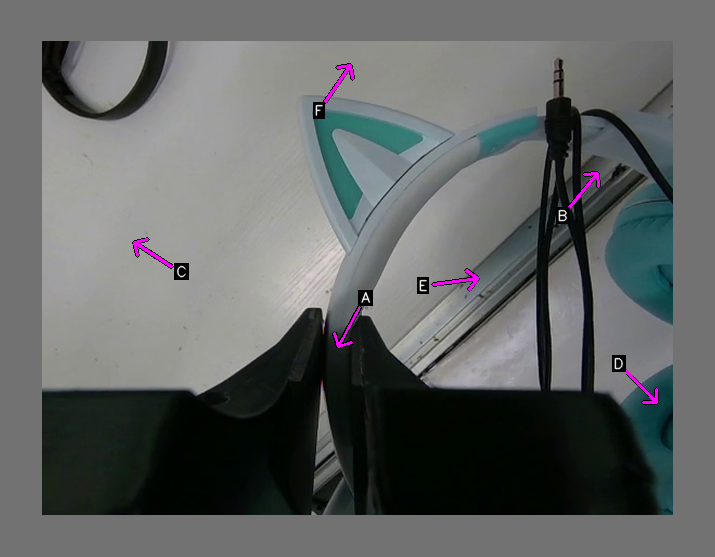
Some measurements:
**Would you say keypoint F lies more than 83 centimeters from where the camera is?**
No

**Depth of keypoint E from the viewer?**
I'd say 39.7 centimeters.

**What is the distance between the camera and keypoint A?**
12.9 centimeters, roughly.

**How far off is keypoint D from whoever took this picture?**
Roughly 16.6 centimeters from the viewpoint.

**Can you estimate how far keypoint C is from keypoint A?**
Approximately 41.3 centimeters.

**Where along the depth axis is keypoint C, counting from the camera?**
Roughly 46.1 centimeters from the viewpoint.

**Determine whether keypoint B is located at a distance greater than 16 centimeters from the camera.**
Yes

